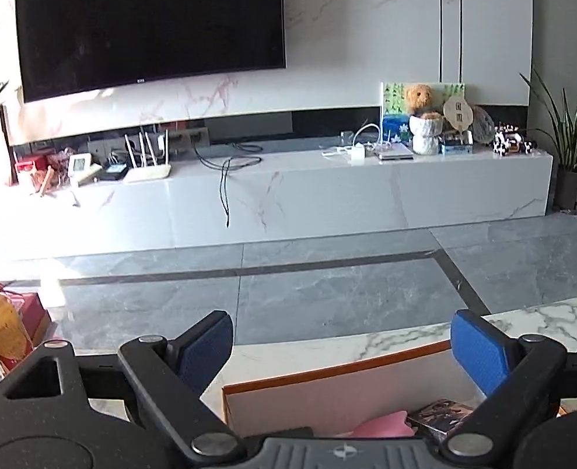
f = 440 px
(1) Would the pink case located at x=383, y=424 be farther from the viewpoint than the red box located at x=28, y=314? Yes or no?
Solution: No.
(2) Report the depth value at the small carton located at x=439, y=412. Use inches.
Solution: 16.0
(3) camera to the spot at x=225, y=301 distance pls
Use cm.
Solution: 143.5
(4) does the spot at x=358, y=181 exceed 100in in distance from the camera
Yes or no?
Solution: No.
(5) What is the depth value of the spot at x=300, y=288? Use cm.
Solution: 146.8
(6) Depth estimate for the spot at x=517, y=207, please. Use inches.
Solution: 69.8
